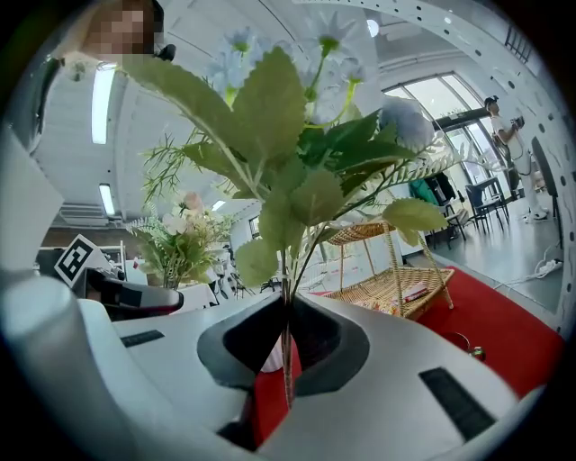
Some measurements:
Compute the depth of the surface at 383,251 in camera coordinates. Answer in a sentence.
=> The z-distance from the camera to the surface at 383,251 is 226 centimeters.
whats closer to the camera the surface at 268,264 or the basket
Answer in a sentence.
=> Between the surface at 268,264 and the basket, the one more in the foreground is the surface at 268,264.
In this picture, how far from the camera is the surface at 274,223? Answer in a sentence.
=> The photo places the surface at 274,223 at a depth of 9 centimeters.
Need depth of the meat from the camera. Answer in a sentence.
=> This photo doesn't show any meat.
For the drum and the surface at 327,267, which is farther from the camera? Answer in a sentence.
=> No drum in view, so I can't say.
